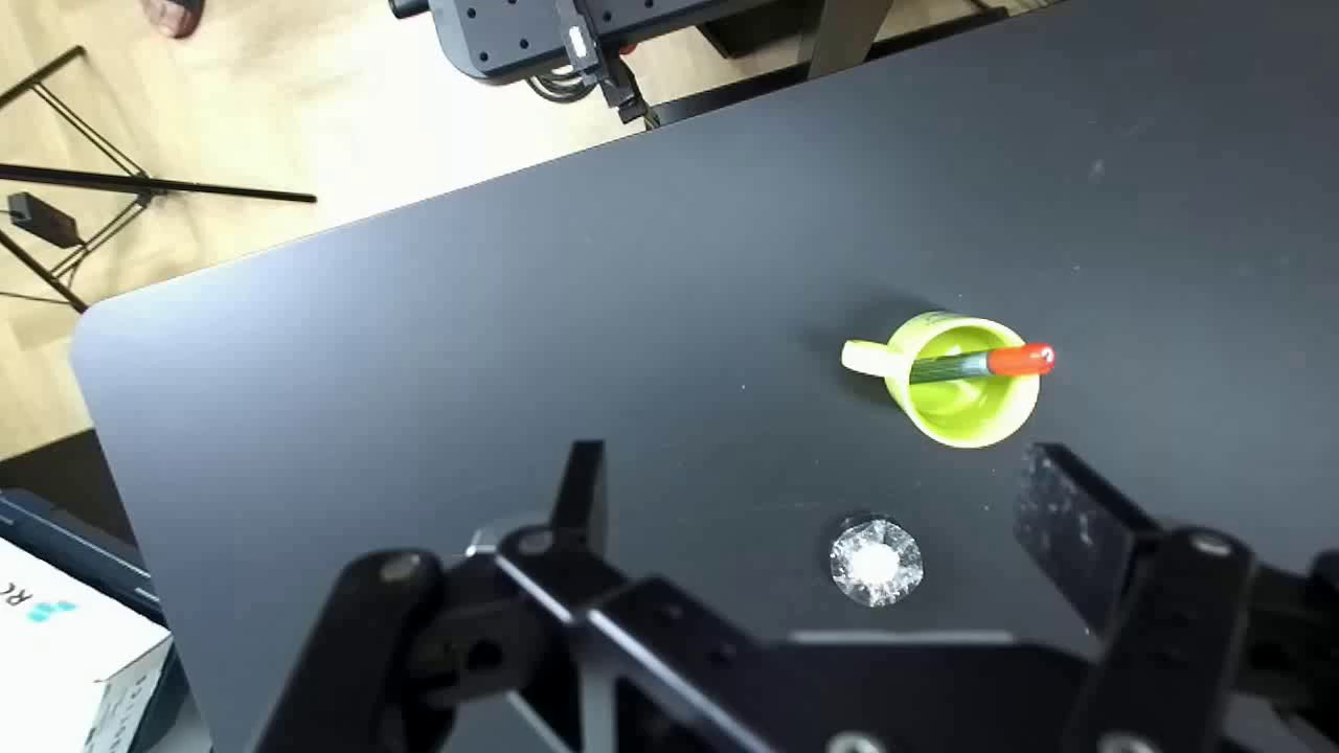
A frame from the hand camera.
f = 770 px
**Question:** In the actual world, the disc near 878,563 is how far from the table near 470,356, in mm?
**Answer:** about 375 millimeters

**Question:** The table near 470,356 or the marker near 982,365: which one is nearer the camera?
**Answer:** the marker

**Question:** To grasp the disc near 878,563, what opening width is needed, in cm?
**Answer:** about 7.3 centimeters

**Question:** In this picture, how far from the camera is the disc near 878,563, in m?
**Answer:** about 0.612 meters

